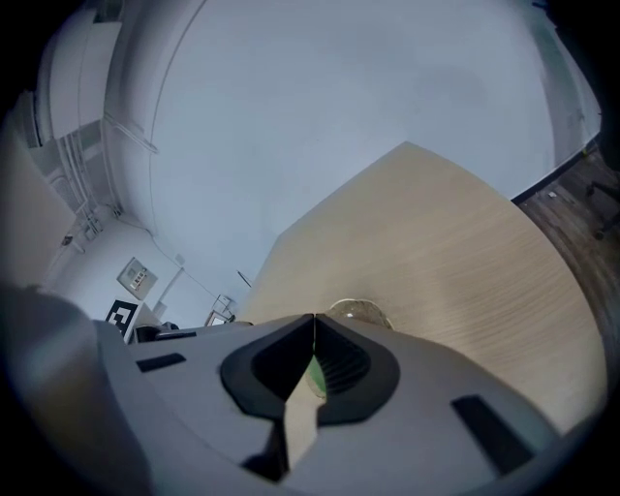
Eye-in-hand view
For the spot at pixel [371, 121] versus the spot at pixel [445, 206], closer to the camera is the spot at pixel [445, 206].
For the spot at pixel [237, 290] versus the spot at pixel [344, 115], closer to the camera is the spot at pixel [344, 115].
For the spot at pixel [363, 269] versus the spot at pixel [431, 280], closer to the camera is the spot at pixel [431, 280].
The scene depth at the spot at pixel [192, 228] is 129 cm.
Measured point to point, the spot at pixel [363, 269] and the spot at pixel [371, 121] are 65 cm apart.
